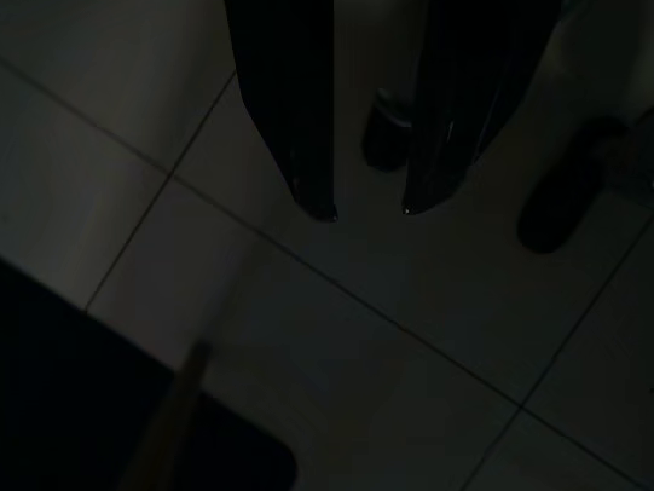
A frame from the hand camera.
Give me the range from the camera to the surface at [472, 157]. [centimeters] approx. 8.4 cm
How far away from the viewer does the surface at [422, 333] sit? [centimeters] approx. 67.3 cm
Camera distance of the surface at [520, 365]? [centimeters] approx. 66.6 cm
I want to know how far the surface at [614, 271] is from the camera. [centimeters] approx. 64.6 cm
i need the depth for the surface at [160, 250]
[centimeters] approx. 68.0 cm
